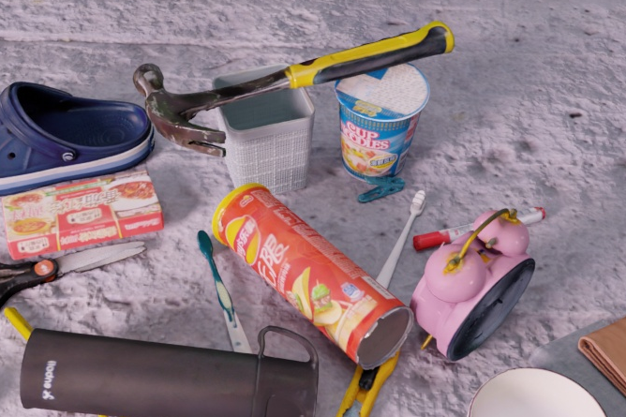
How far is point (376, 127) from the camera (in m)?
0.867
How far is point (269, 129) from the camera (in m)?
0.857
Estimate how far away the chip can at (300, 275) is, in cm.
80.8
